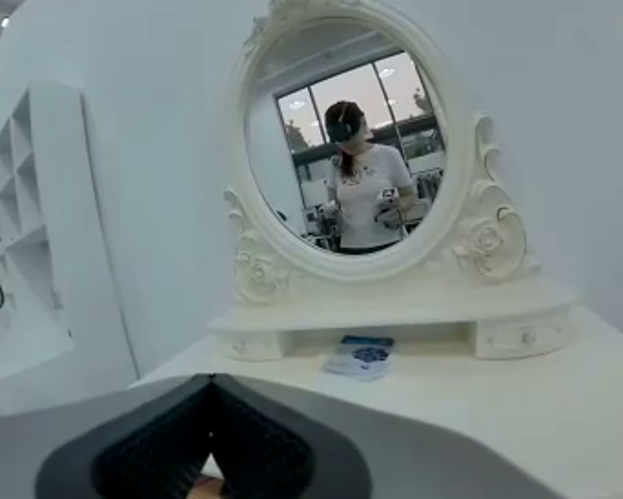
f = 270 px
The range from the camera to the point at (370, 132) is 61 centimetres.
The range from the camera to the box near (363, 354) is 56 centimetres.
The point at (102, 365) has a depth from the camera of 84 centimetres.
The actual distance between the box near (363, 354) and the point at (370, 132) is close to 47 centimetres.
The vector from the point at (337, 259) to the point at (102, 365) has a length of 99 centimetres.
Along the camera's viewing axis, the point at (272, 279) is 68 centimetres out.
